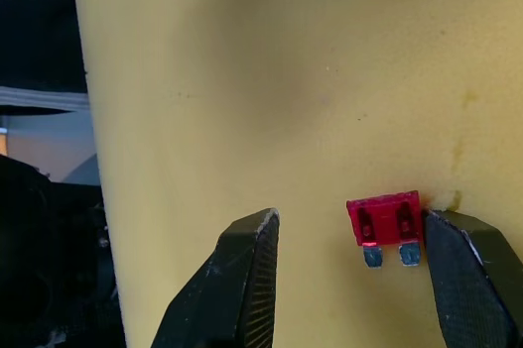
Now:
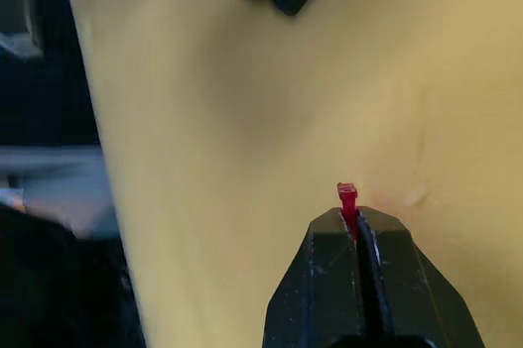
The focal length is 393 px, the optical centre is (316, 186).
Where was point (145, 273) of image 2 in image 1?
[124, 236]
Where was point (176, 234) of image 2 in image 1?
[162, 202]
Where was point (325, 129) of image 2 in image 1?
[344, 115]
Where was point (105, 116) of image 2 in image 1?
[94, 61]
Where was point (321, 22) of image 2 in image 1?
out of view
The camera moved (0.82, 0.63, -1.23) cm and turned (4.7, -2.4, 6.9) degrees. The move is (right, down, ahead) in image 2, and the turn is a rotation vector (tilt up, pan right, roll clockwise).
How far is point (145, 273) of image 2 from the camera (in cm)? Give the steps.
In image 1: (124, 236)
Lens distortion: small
Corrected for the turn = (124, 236) rotated by (-4.7, 2.4, -6.9) degrees = (150, 290)
Shift in y = 290 - 273 = 17 px
Pixels from centre = 290 - 186 = 104 px
Depth = (focal length * move down - pixels from centre * move ahead) / shift = (393 * 0.63 - 104 * (-1.23)) / 17 = (247.59 - (-127.92)) / 17 = 375.51 / 17 = 22.1 cm
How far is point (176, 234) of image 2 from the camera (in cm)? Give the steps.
In image 1: (162, 202)
Lens distortion: small
Corrected for the turn = (162, 202) rotated by (-4.7, 2.4, -6.9) degrees = (184, 251)
Shift in y = 251 - 234 = 17 px
Pixels from centre = 251 - 186 = 65 px
Depth = (focal length * move down - pixels from centre * move ahead) / shift = (393 * 0.63 - 65 * (-1.23)) / 17 = (247.59 - (-79.95)) / 17 = 327.54 / 17 = 19.3 cm
